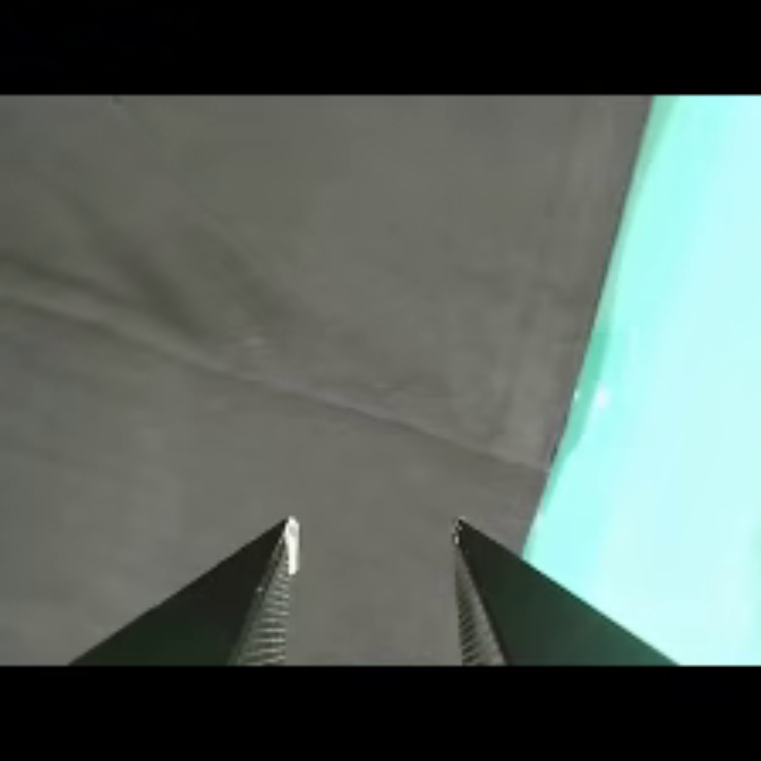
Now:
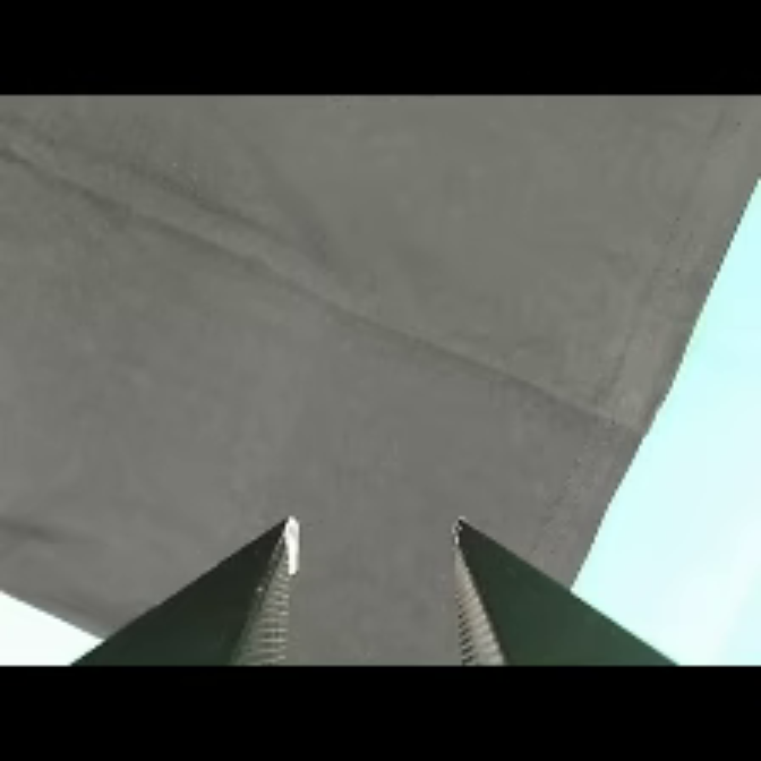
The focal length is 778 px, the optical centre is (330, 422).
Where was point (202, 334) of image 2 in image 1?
[69, 410]
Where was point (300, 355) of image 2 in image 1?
[174, 420]
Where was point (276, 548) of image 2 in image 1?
on the gripper
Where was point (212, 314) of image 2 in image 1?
[75, 387]
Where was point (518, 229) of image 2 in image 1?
[382, 258]
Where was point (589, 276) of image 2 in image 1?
[468, 301]
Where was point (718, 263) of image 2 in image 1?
[608, 270]
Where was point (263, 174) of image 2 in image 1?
[100, 231]
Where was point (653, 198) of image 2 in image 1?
[525, 206]
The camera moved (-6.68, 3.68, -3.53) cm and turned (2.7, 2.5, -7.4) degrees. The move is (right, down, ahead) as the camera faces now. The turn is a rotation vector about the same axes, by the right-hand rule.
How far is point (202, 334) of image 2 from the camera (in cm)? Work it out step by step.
Same point in image 1: (69, 410)
Lens distortion: small
With the camera's turn undone = (69, 410) rotated by (-2.7, -2.5, 7.4) degrees = (32, 410)
Shift in x = 32 - 202 = -170 px
Pixels from centre = 32 - 330 = -298 px
Depth = (focal length * move right - pixels from centre * move ahead) / shift = (778 * (-6.68) - (-298) * (-3.53)) / (-170) = (-5197.04 - 1051.94) / (-170) = -6248.98 / (-170) = 36.8 cm
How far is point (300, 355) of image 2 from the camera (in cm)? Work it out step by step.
Same point in image 1: (174, 420)
Lens distortion: small
With the camera's turn undone = (174, 420) rotated by (-2.7, -2.5, 7.4) degrees = (138, 434)
Shift in x = 138 - 300 = -162 px
Pixels from centre = 138 - 330 = -192 px
Depth = (focal length * move right - pixels from centre * move ahead) / shift = (778 * (-6.68) - (-192) * (-3.53)) / (-162) = (-5197.04 - 677.76) / (-162) = -5874.8 / (-162) = 36.3 cm
